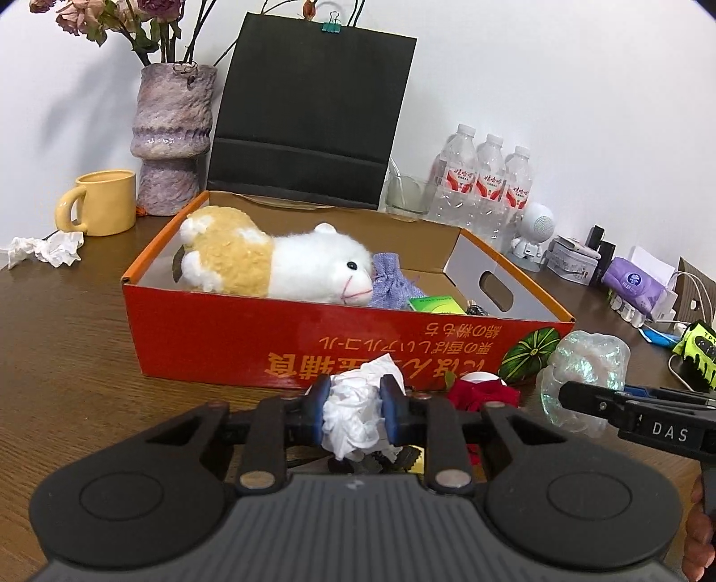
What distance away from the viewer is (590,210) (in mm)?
638

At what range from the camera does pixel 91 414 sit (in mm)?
145

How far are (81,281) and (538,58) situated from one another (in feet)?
2.685

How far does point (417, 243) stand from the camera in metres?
0.422

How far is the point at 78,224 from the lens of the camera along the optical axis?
1.056 feet

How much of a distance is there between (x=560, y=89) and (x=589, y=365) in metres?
0.629

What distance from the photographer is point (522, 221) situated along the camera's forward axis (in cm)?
58.8

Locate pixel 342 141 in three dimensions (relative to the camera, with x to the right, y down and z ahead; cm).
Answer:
(-1.9, -22.1, 42.8)

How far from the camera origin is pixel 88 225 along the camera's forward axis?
0.332 meters

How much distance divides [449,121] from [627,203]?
1.828 feet

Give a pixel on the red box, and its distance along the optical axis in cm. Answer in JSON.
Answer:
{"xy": [251, 331], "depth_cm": 17.8}

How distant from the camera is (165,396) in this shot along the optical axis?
0.178 m

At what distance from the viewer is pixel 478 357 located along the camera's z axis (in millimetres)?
226

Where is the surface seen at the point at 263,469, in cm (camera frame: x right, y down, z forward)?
(-2.0, 3.6, 6.2)

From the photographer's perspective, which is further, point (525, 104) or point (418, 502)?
point (525, 104)

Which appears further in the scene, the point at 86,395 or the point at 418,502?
the point at 86,395

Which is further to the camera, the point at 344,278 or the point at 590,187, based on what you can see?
the point at 590,187

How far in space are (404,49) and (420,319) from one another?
1.305ft
